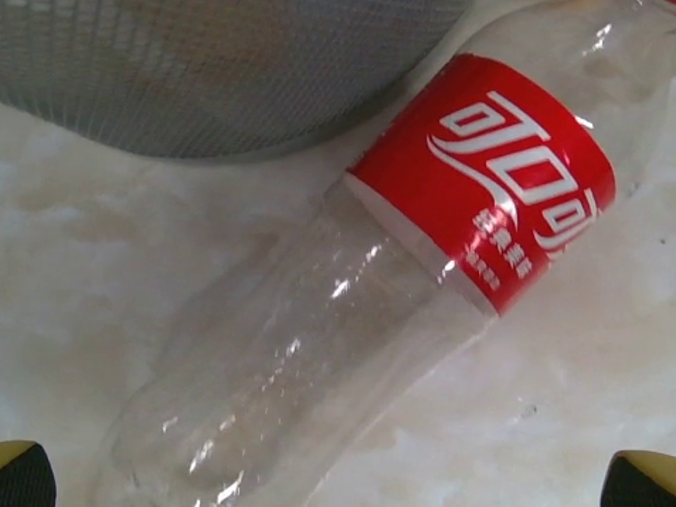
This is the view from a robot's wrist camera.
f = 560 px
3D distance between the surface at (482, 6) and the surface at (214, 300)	143 mm
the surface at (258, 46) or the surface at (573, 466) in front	The surface at (258, 46)
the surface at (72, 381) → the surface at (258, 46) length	153 mm
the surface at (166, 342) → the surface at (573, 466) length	149 mm
